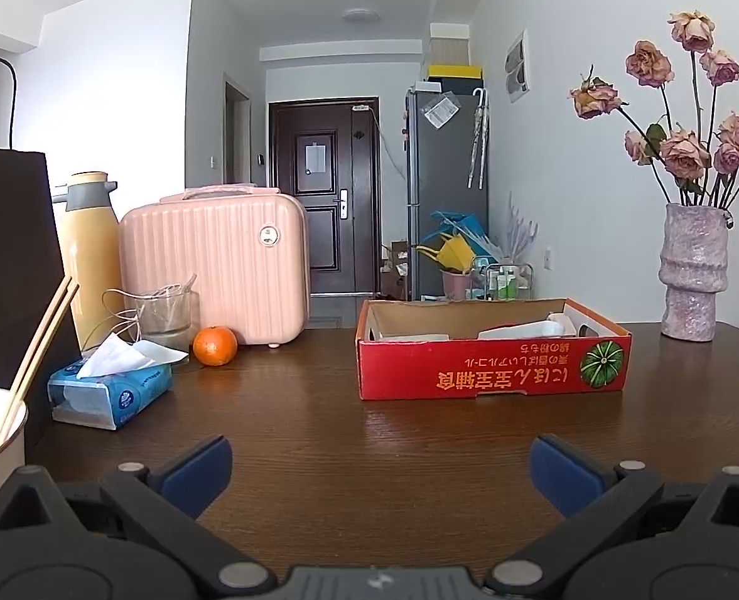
Point to the red cardboard box, then give the depth in centimeters. (492, 373), 51 centimetres
Give the depth of the spot at (581, 226) relative to the camera. Measure in centimeters. Roughly is fine. Answer in a sentence. The camera is separated from the spot at (581, 226) by 167 centimetres.
Give the pixel coordinates of a tissue pack. (112, 391)
Find the orange and give the pixel. (216, 346)
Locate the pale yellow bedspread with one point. The camera can't see the pale yellow bedspread from here.
Which object has the greater depth, the spot at (492, 215) or the spot at (656, 422)? Answer in a sentence. In terms of distance to the camera, between the spot at (492, 215) and the spot at (656, 422) the larger belongs to the spot at (492, 215).
